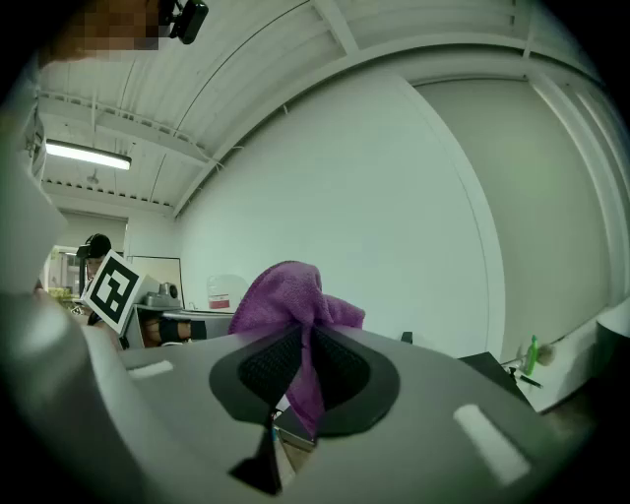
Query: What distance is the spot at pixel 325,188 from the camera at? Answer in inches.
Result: 32.8 inches
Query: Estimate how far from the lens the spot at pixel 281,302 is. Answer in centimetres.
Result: 10.4 centimetres
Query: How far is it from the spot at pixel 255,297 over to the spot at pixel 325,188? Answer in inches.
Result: 32.8 inches
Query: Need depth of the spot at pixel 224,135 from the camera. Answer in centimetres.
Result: 117.6 centimetres
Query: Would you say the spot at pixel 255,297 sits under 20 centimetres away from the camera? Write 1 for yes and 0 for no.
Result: 1
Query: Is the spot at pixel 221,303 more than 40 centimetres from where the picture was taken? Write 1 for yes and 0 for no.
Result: 1
